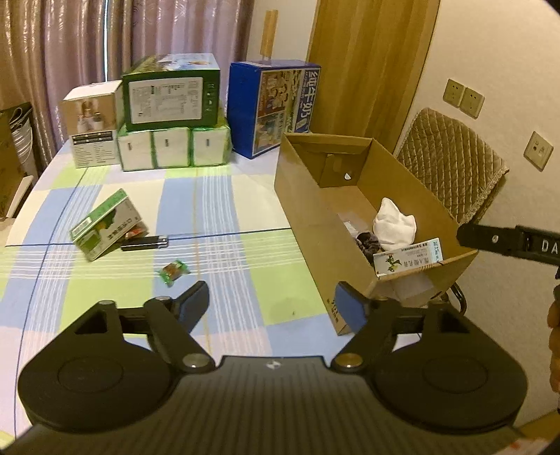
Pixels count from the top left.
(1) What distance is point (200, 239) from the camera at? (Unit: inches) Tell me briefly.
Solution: Along the camera's viewing axis, point (200, 239) is 16.6 inches out.
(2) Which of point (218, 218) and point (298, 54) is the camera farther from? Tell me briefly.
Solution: Measured from the camera, the farther of point (218, 218) and point (298, 54) is point (298, 54).
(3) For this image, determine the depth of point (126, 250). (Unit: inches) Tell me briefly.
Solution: From the lens, point (126, 250) is about 14.8 inches away.
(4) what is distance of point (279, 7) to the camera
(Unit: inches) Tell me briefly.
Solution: Along the camera's viewing axis, point (279, 7) is 31.2 inches out.
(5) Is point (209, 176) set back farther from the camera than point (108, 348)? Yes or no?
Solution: yes
